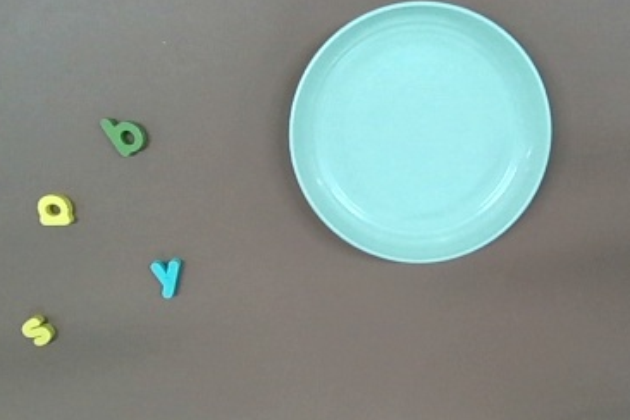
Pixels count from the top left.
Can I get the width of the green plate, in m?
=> 0.199 m
